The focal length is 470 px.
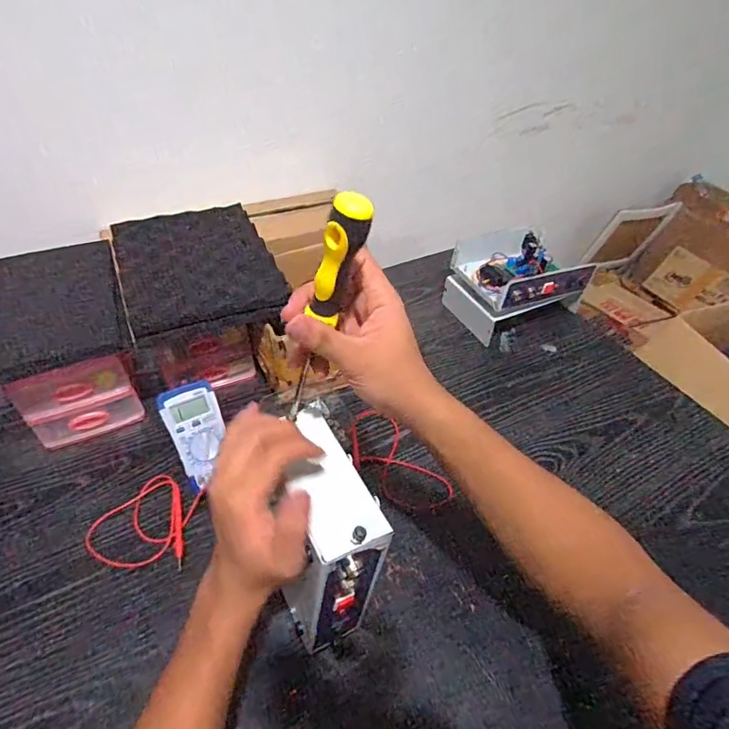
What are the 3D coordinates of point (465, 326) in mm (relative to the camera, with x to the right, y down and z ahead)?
(181, -68, 838)

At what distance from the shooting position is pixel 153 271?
635mm

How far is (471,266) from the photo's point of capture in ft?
2.705

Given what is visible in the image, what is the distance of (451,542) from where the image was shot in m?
0.567

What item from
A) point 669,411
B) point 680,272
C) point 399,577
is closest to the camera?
point 399,577

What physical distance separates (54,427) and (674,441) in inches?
33.45

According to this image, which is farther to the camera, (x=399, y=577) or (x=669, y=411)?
(x=669, y=411)

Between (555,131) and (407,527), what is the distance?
5.991 feet

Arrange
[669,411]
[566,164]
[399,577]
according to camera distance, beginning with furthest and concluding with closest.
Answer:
[566,164] > [669,411] > [399,577]

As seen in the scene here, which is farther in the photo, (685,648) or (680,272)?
(680,272)

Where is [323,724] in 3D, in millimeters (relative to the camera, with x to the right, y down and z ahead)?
(-39, 338, 441)

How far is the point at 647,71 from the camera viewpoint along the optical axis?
1.537m

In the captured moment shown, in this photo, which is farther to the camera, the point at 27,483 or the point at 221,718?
the point at 27,483

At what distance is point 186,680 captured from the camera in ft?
1.105

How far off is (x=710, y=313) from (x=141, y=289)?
1.155m

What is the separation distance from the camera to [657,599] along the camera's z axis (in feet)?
1.146

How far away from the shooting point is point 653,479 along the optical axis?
648mm

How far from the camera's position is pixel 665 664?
0.324 m

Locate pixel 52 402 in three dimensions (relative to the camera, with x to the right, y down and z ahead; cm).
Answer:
(-39.4, 4.7, 59.2)

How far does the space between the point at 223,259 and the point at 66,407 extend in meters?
0.282

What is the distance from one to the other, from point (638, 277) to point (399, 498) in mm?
1578

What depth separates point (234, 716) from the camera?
43.1 cm

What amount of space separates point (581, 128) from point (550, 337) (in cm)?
140.8
